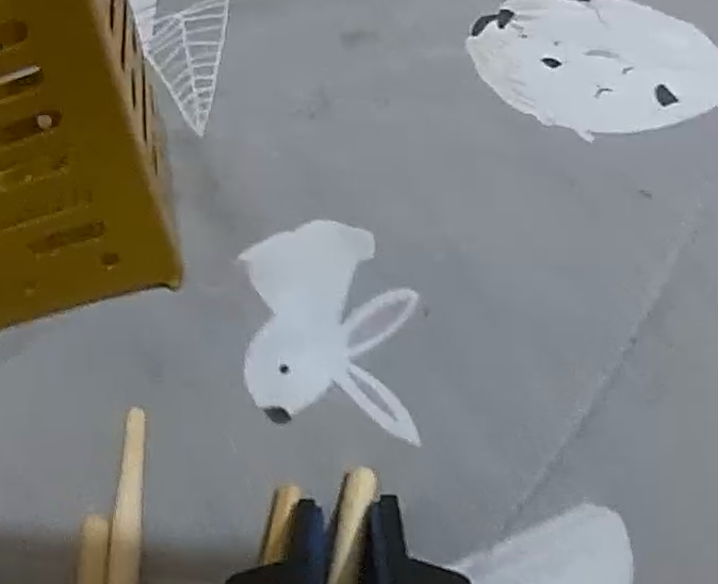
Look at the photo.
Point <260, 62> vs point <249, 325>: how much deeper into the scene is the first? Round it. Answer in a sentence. Relative to the camera, point <260, 62> is deeper than point <249, 325> by 3 in.
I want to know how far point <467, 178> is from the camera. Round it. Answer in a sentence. The distance between the lens and point <467, 178> is 7 in.
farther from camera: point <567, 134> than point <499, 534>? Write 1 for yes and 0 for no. 1
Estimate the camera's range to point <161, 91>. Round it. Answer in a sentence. From the viewpoint of this photo, point <161, 91> is 8 in away.
